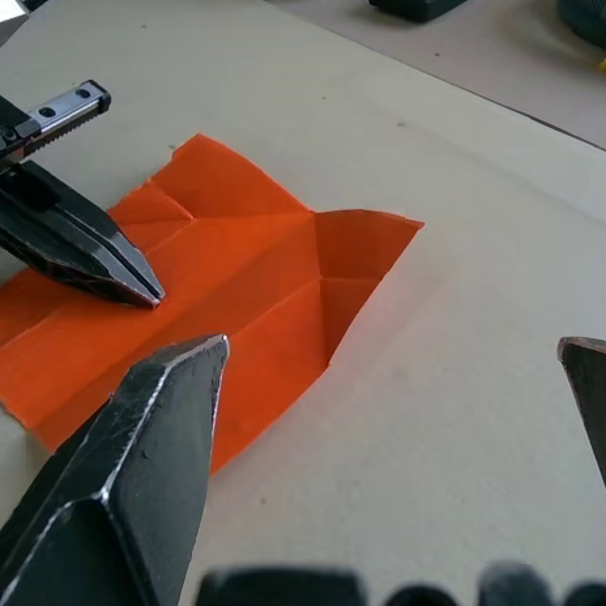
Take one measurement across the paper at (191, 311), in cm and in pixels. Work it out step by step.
True size ~ 14.5 cm
Edges: (27, 426), (339, 210)
Size in pixels = sqrt((339 - 27)**2 + (426 - 210)**2) = 379 px
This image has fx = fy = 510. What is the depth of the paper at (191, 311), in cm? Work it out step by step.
Distance from the camera = focal length * true size / size in pixels = 510 * 14.5 / 379 = 19.5 cm
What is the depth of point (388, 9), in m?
0.371
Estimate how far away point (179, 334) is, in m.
0.199
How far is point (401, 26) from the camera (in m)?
0.354
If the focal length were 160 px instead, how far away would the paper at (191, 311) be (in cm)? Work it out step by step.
Distance from the camera = focal length * true size / size in pixels = 160 * 14.5 / 379 = 6.1 cm
